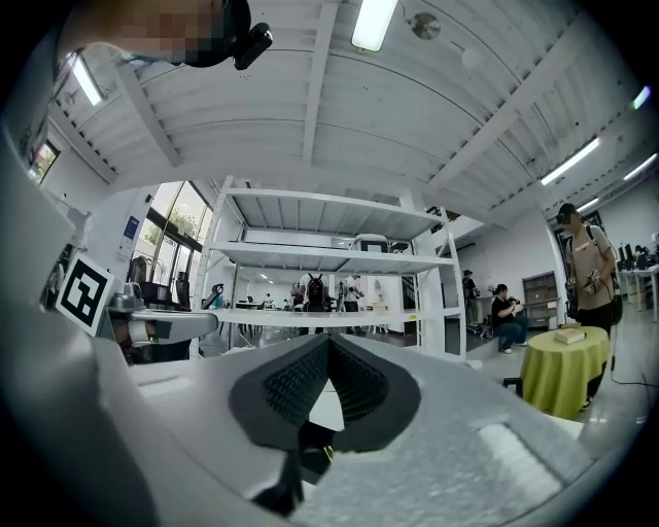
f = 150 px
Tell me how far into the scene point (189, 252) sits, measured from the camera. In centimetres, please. 451.4 centimetres
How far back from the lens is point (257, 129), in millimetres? 1325 millimetres
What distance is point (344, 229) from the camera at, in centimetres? 154.2 centimetres
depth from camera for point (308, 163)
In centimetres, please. 167.0 centimetres
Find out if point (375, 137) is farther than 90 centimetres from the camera yes
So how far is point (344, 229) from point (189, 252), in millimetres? 6011 millimetres
